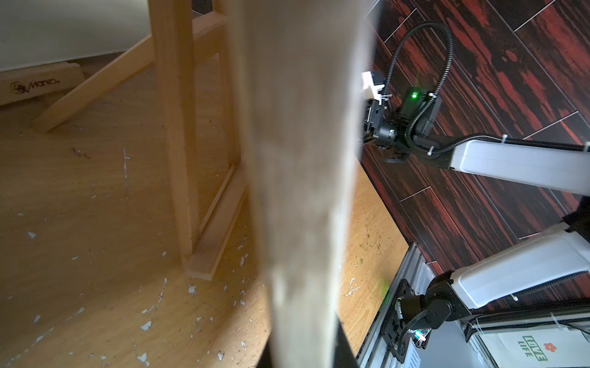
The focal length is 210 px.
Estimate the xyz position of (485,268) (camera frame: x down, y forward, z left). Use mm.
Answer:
(137, 369, -327)

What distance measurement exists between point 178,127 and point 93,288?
0.186 metres

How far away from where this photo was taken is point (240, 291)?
28.6cm

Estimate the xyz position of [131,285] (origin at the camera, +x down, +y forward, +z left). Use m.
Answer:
(0.098, 0.217, 0.180)

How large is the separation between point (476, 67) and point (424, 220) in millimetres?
437

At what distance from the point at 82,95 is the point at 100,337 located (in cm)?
21.5

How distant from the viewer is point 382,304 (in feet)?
1.559

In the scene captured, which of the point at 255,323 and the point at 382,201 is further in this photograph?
the point at 382,201

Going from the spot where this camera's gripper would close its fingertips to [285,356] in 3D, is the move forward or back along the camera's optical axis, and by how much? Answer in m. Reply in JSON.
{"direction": "back", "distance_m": 0.034}

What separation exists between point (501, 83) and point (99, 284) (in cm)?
83.5

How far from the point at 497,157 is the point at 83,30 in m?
0.598

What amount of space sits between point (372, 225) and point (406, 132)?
11.26 inches

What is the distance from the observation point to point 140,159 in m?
0.274

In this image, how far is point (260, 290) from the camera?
0.304m

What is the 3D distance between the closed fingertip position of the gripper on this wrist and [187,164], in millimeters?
127

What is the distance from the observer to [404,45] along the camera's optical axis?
0.618 meters

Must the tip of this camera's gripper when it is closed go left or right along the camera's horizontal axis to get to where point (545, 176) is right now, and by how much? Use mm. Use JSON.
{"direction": "right", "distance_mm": 371}

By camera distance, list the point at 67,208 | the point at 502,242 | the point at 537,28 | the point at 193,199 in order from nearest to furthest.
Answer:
the point at 193,199, the point at 67,208, the point at 537,28, the point at 502,242

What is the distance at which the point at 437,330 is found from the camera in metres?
0.559

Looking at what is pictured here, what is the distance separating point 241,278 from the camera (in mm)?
295

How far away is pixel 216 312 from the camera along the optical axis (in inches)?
10.14

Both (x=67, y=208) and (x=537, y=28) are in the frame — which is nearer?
(x=67, y=208)

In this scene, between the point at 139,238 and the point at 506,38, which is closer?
the point at 139,238

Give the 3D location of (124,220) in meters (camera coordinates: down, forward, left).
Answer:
(0.037, 0.236, 0.203)

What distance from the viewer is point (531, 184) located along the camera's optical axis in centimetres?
32.4

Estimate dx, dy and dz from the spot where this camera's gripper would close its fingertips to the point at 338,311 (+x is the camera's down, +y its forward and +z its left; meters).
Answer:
(0.167, 0.287, -0.068)

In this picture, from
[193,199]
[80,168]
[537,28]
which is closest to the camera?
[193,199]
